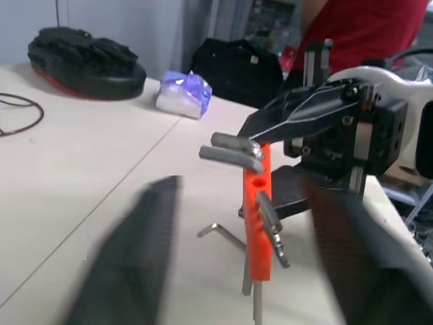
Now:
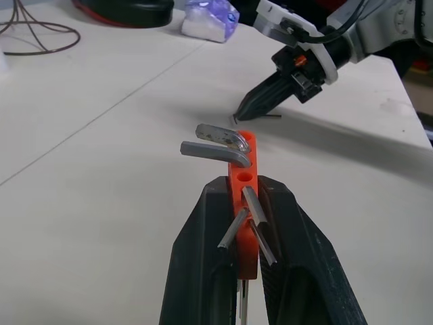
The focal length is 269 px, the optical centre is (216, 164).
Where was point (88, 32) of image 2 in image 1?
[52, 106]
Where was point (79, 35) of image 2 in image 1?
[42, 110]
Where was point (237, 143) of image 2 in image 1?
moved
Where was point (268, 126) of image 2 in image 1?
hidden
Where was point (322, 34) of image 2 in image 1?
moved
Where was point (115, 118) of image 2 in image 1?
[95, 234]
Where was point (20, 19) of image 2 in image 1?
out of view
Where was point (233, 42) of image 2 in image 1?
[207, 117]
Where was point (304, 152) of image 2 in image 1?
[310, 263]
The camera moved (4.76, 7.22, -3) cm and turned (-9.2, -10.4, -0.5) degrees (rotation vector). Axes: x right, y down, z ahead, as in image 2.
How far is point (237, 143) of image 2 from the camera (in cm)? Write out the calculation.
Match in image 1: it moved, so can't triangulate
Depth: about 8.1 cm
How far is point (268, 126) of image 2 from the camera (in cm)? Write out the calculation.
Match in image 1: hidden, so can't triangulate
Depth: about 31.8 cm
